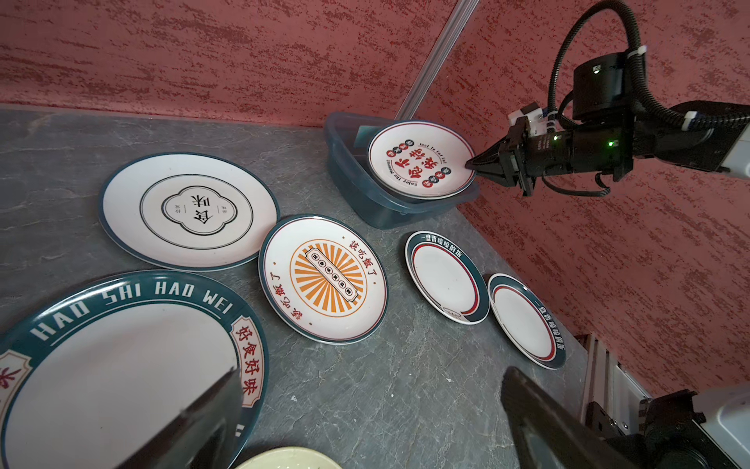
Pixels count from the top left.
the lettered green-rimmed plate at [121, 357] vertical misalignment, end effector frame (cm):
9.2 down
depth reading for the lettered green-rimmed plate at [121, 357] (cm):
21.3
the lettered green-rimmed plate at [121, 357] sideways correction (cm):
20.1 left
